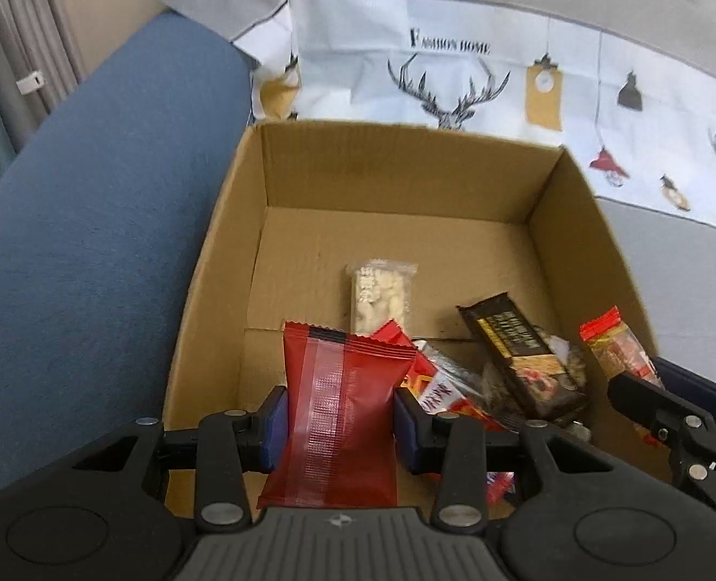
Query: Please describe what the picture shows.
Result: A black gripper holds a red packet above an open cardboard box containing several packaged items, with a printed cloth featuring a deer head and hanging lamps behind it.
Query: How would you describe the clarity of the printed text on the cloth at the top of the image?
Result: The text is slightly soft, but its larger lettering remains legible.
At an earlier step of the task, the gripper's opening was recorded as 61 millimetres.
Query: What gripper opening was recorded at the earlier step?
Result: The recorded gripper opening was 61 millimetres.
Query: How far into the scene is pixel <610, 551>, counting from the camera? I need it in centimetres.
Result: about 4.4 cm
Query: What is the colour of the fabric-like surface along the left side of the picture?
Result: Greyish blue
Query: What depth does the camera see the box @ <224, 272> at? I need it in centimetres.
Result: about 25.8 cm
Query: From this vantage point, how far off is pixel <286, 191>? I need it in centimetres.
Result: about 36.2 cm
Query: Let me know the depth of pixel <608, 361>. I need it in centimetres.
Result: about 15.5 cm
